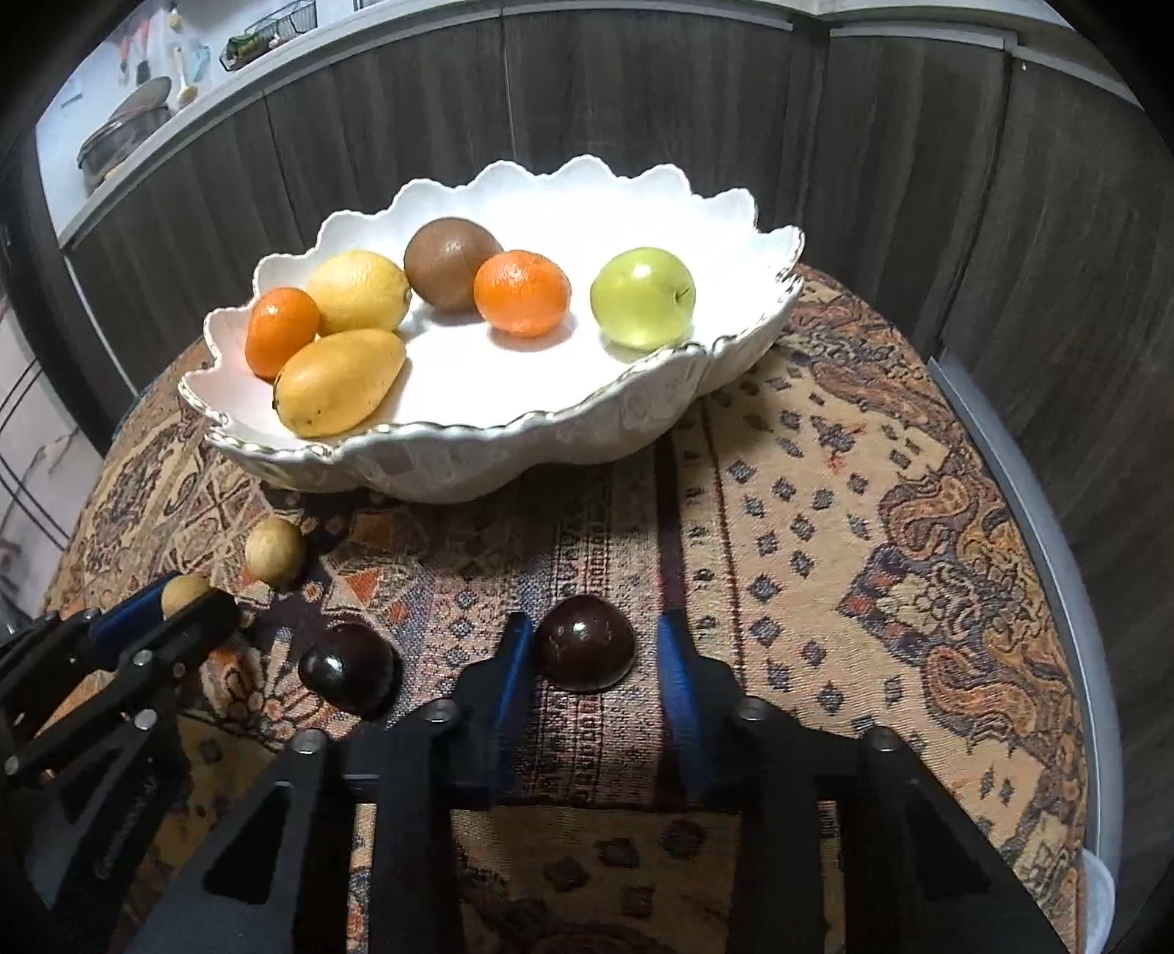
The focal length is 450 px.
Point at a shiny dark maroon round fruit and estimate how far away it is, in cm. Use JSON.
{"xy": [585, 643], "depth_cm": 10.9}
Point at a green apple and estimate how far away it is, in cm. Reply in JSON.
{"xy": [642, 296], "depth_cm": 17.3}
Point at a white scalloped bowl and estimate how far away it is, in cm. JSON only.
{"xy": [478, 405], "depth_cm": 18.9}
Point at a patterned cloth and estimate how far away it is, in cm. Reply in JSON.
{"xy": [837, 544], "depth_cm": 14.3}
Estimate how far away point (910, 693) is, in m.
0.108
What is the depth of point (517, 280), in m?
0.186
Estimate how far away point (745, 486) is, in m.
0.162
